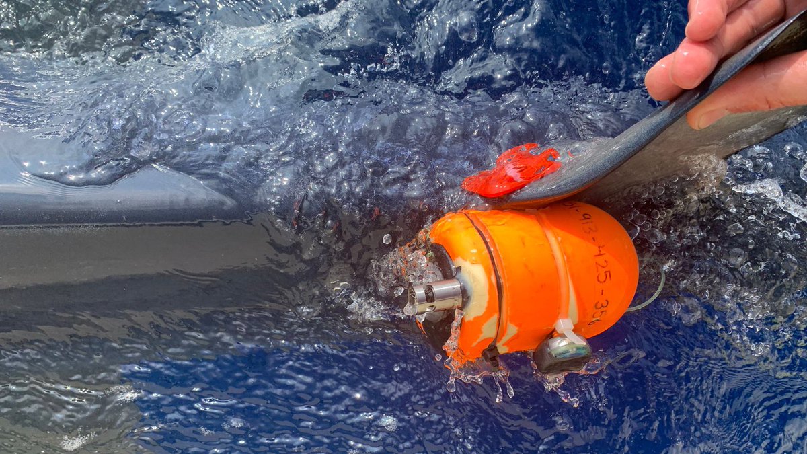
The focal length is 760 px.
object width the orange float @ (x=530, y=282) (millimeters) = 112
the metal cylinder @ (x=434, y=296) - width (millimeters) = 19
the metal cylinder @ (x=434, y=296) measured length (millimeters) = 38
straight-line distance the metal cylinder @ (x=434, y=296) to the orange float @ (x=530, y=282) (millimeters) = 67
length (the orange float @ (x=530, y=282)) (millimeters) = 159
